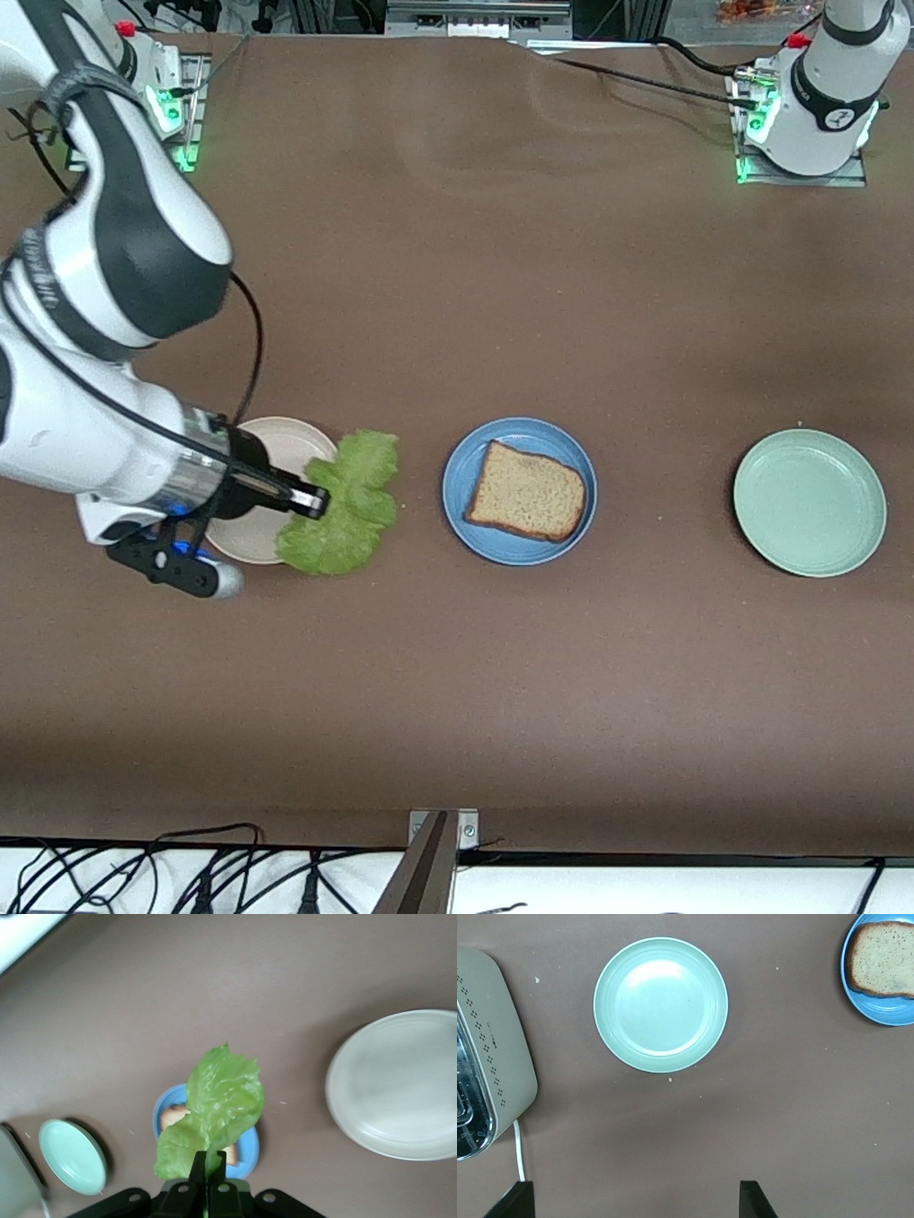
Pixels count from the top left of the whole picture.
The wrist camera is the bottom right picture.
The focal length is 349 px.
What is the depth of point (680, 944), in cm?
50.1
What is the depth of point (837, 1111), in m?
0.582
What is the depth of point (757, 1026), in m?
0.549
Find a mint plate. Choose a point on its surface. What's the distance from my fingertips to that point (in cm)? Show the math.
Where the fingertips would meet: pixel (637, 1187), depth ≈ 16.4 cm
Mint plate: pixel (661, 1005), depth ≈ 53.1 cm
Forward = object depth - fingertip depth = 53.1 - 16.4 = 36.7 cm
Right of the fingertips ≈ 1.2 cm
Down from the fingertips ≈ -14.1 cm
Straight-line distance = √(forward² + right² + down²) = √(36.7² + 1.2² + (-14.1)²) = 39.3 cm
